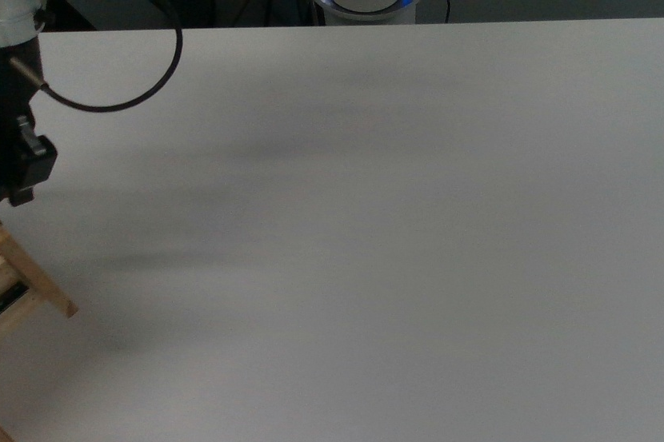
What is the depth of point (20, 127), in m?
0.604
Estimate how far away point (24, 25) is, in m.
0.548
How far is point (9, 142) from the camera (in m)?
0.619
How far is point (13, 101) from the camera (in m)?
0.587
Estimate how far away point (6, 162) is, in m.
0.636
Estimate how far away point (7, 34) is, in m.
0.541
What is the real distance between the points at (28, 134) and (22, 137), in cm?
0.6
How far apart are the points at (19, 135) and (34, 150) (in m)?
0.018
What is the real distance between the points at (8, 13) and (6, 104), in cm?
8.2
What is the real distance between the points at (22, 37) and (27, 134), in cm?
8.8
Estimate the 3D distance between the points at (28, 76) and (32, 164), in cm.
7.3
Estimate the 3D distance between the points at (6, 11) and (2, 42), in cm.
2.5
